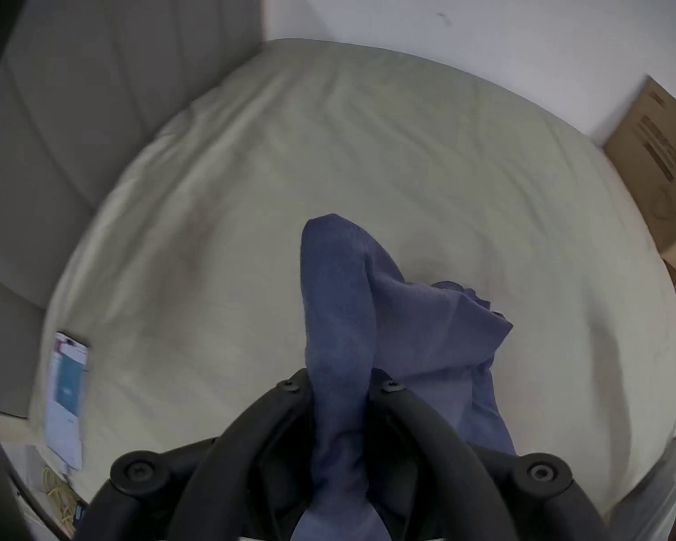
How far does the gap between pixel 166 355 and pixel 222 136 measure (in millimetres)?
321

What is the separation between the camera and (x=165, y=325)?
21.4 centimetres

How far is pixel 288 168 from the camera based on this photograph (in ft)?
1.037

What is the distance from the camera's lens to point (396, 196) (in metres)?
0.311

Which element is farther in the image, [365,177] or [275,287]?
[365,177]

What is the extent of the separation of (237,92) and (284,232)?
0.387 metres

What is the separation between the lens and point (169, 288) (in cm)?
23.1

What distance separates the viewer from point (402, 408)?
7.5 cm

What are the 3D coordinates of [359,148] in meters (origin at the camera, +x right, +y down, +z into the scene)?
(0.031, -0.178, 0.347)

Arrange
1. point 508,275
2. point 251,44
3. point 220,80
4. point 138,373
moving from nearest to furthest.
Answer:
point 138,373 < point 508,275 < point 220,80 < point 251,44

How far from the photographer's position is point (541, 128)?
520 millimetres

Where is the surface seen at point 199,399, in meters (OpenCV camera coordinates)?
(-0.123, 0.116, 0.190)

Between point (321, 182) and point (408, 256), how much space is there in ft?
0.464

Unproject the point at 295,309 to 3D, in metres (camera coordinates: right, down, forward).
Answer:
(-0.040, 0.037, 0.237)

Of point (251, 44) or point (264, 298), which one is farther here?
point (251, 44)

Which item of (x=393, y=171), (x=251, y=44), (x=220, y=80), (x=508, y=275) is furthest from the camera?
(x=251, y=44)

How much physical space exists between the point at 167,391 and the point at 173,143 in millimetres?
367

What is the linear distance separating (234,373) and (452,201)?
32.8 centimetres

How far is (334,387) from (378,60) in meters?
0.811

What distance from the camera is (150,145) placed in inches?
12.77

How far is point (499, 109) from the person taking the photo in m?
0.512

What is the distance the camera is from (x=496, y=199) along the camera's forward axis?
0.332 metres

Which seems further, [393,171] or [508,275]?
[393,171]
